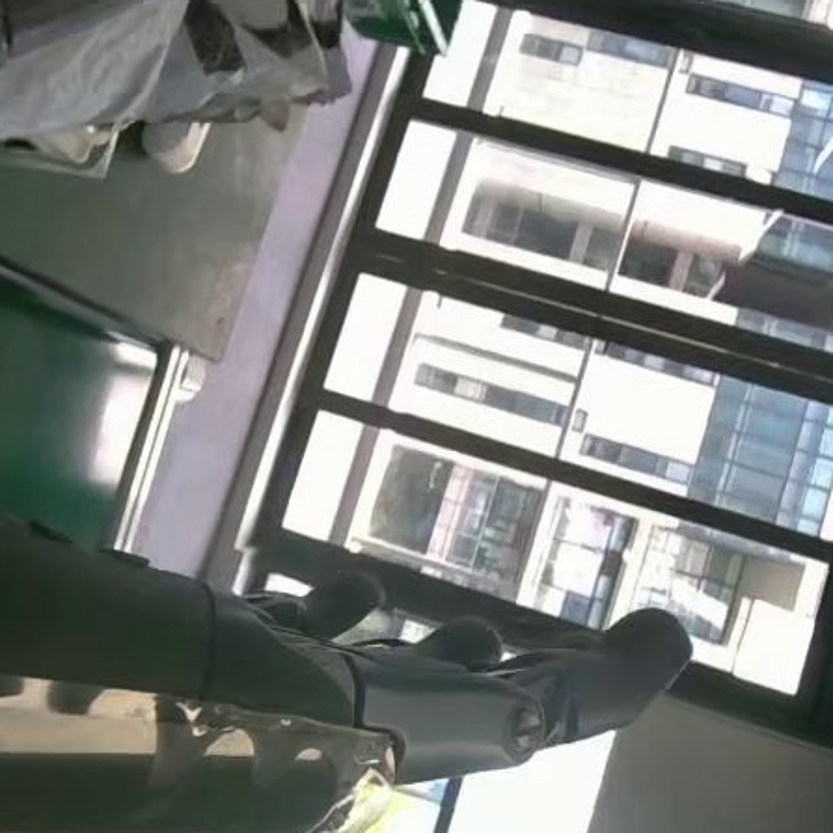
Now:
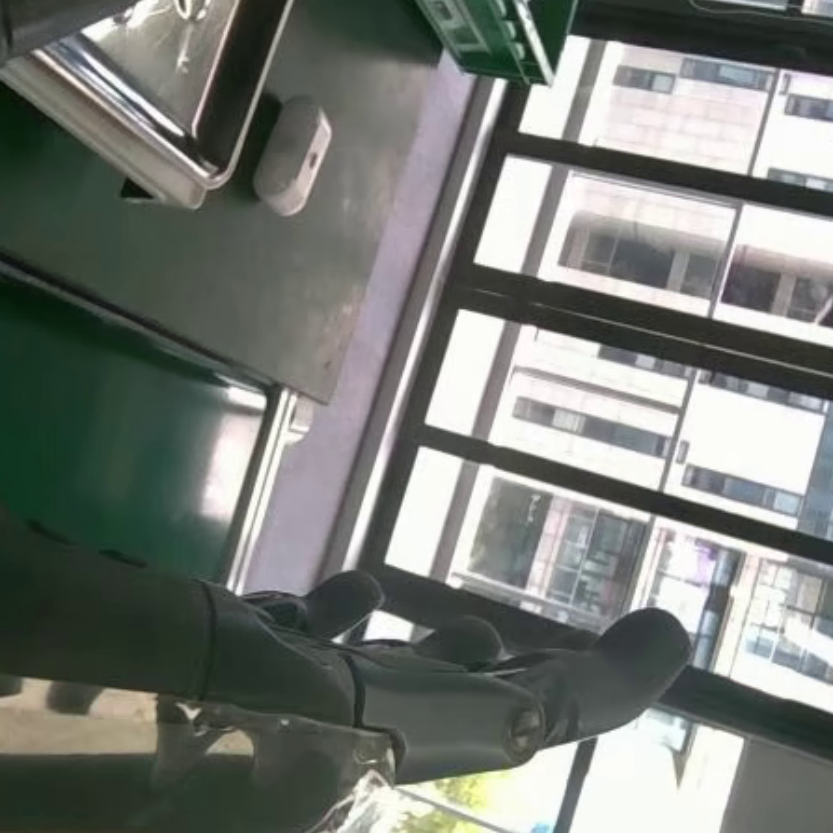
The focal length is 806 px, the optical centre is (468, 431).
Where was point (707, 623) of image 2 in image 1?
[601, 587]
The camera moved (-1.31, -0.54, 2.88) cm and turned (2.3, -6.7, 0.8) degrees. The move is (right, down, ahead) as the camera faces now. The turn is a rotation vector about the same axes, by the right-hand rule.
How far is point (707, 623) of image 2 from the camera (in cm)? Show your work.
Same point in image 1: (601, 587)
Lens distortion: small
Corrected for the turn = (601, 587) rotated by (-2.3, 6.7, -0.8) degrees = (704, 623)
Shift in x = 704 - 707 = -3 px, too small to triangulate
Depth by eye ≈ 245.0 cm
